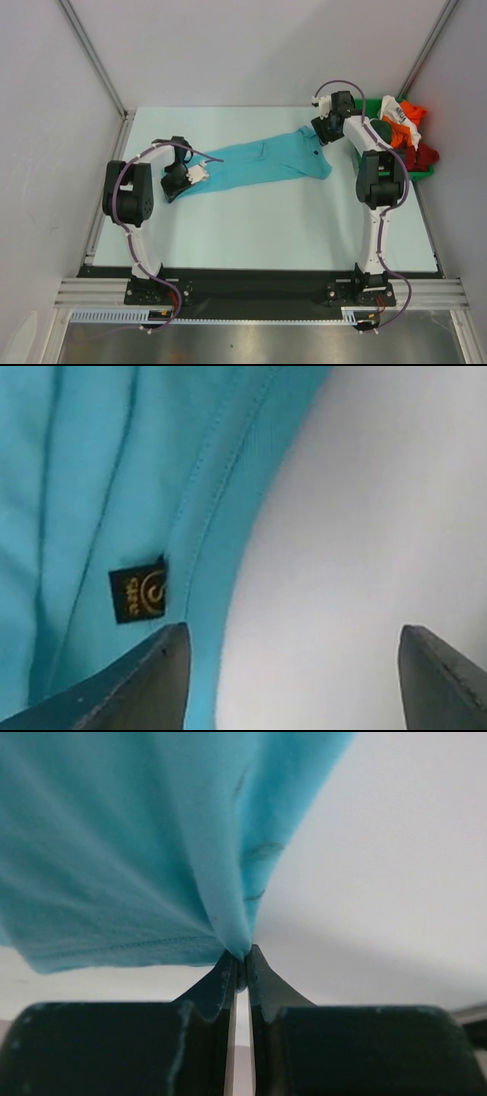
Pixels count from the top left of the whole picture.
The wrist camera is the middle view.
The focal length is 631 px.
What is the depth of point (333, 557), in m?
0.207
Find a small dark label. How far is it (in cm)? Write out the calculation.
Location: (137, 589)
Edge pixels: (112, 595), (164, 588)
Size in the image = sqrt((164 - 112)^2 + (595 - 588)^2) = 52 px
Actual size: about 1.6 cm
Depth = focal length * actual size / size in the image = 631 * 1.6 / 52 = 19.4 cm
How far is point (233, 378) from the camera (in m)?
0.177
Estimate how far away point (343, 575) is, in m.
0.209
